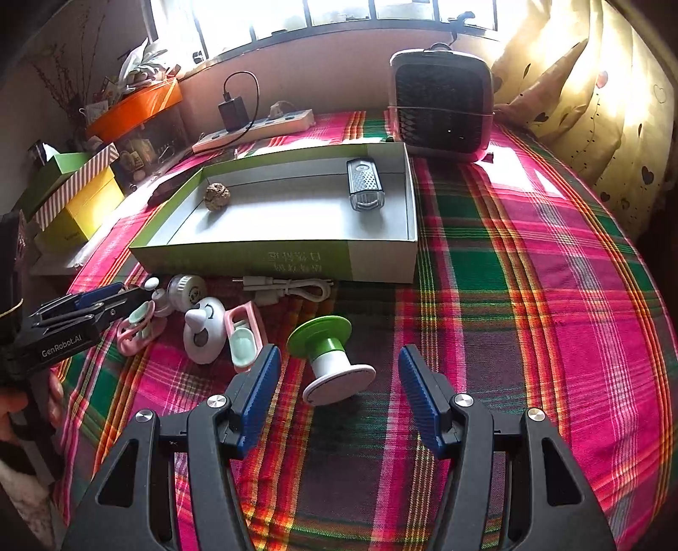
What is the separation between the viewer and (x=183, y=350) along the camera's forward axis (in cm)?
15.1

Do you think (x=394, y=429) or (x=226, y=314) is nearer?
(x=394, y=429)

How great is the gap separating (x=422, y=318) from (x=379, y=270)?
0.038 m

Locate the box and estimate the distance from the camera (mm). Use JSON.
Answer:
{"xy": [382, 261], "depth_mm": 146}

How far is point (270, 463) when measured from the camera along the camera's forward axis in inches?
4.03

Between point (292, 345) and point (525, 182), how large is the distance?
0.969 feet

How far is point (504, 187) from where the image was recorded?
217 millimetres

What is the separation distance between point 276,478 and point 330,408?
0.151ft

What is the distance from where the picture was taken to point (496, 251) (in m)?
0.164

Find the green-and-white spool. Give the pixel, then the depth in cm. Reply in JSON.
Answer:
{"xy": [333, 360], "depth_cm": 10.8}

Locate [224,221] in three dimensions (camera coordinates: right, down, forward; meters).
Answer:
(-0.111, -0.062, 0.236)

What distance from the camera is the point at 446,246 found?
0.175m

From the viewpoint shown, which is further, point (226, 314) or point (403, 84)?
point (403, 84)

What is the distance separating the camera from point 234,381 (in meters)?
0.087

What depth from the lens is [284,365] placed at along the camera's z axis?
0.450 ft

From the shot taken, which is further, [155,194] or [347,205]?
[155,194]

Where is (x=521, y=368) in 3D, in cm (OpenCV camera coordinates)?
(10.1, 4.6, 11.1)

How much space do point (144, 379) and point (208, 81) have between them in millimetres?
691

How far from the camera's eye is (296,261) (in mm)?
158
